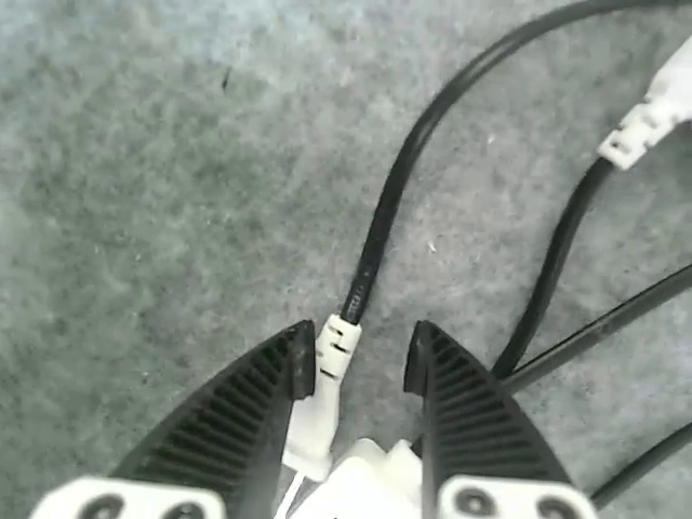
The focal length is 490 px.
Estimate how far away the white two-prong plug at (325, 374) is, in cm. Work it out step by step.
Physical size ≈ 4.7 cm
Endpoints: (302, 474), (339, 316)
Size in pixels = √((339 - 302)² + (474 - 316)²) = 162 px
Depth = focal length × physical size / size in pixels = 490 × 4.7 / 162 = 14.2 cm
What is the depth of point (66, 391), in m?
0.14
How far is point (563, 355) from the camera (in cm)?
13.9
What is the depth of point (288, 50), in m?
0.13
